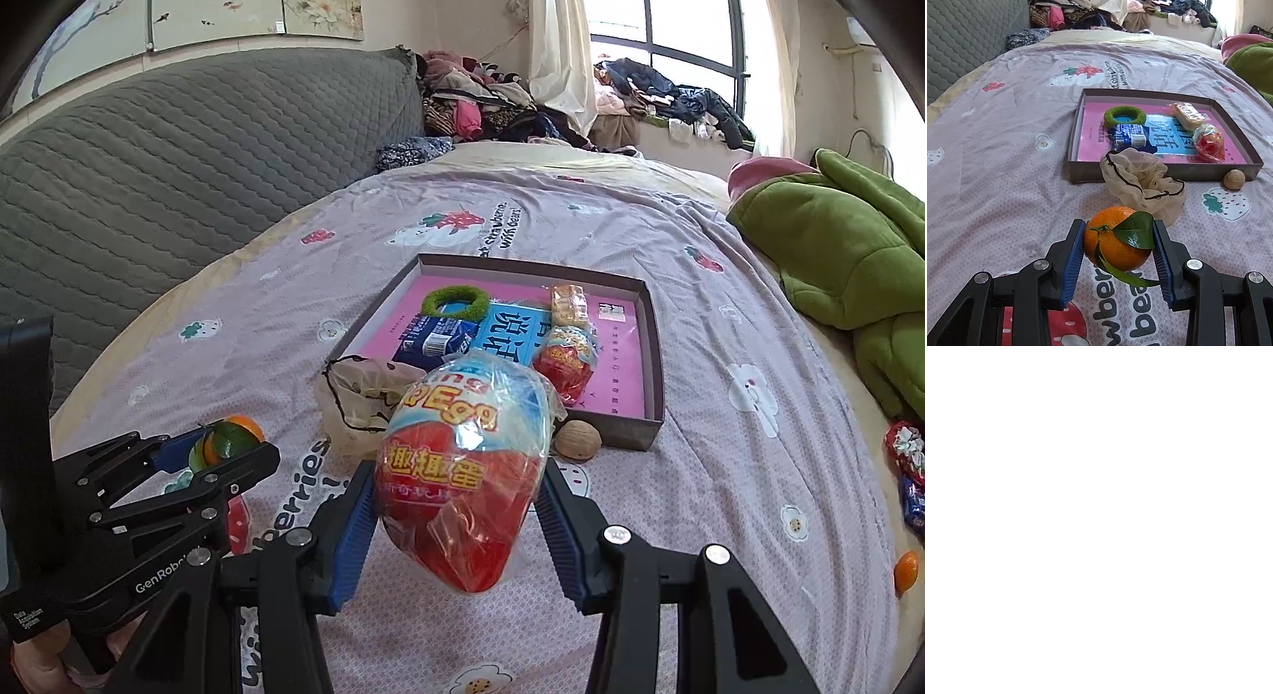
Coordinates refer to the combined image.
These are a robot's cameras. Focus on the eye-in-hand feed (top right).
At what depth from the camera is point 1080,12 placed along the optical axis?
4.772 ft

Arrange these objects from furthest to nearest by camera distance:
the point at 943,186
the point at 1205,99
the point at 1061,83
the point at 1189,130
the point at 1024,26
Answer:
the point at 1024,26 → the point at 1061,83 → the point at 1205,99 → the point at 1189,130 → the point at 943,186

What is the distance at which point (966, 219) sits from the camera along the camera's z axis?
0.207 m

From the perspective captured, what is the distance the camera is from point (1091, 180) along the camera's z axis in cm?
26.7

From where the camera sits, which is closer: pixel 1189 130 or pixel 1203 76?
pixel 1189 130

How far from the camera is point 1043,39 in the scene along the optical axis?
108.6 centimetres

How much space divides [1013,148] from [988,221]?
0.432 feet

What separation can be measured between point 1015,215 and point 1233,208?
267mm

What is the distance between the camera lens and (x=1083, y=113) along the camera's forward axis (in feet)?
1.263

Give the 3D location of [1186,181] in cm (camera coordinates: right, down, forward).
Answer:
(11.7, 1.2, 26.6)

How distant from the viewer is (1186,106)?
1.214ft

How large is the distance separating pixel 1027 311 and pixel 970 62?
102.1 centimetres

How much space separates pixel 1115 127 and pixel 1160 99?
16.7cm

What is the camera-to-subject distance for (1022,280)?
2.66 inches

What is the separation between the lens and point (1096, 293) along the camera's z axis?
163mm

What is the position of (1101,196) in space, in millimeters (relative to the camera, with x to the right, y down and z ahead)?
(2, 28, 249)

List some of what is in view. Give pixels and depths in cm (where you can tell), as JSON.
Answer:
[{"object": "blue snack packet", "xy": [1130, 139], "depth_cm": 28.9}, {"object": "crumpled beige net bag", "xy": [1143, 183]}, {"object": "shallow grey box", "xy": [1087, 174], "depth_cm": 26.3}, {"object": "wrapped biscuit pack", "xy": [1187, 115], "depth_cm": 34.6}, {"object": "walnut", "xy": [1234, 179], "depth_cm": 24.2}, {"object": "small red-and-white wrapped egg", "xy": [1209, 143], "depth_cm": 27.0}]

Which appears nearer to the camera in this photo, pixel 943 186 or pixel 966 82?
pixel 943 186
